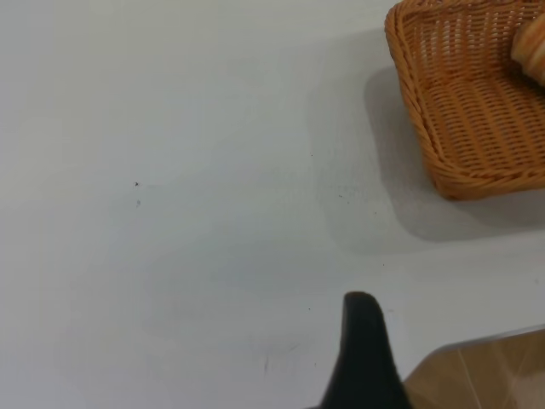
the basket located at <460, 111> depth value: 19.9 in
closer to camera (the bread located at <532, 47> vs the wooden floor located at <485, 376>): the bread
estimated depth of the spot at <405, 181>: 19.2 in
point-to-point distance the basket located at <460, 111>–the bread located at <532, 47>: 3.2 in
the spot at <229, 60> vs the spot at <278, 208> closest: the spot at <278, 208>
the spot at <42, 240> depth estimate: 18.6 in
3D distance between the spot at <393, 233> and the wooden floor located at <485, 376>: 41.9 in
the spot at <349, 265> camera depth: 17.8 in
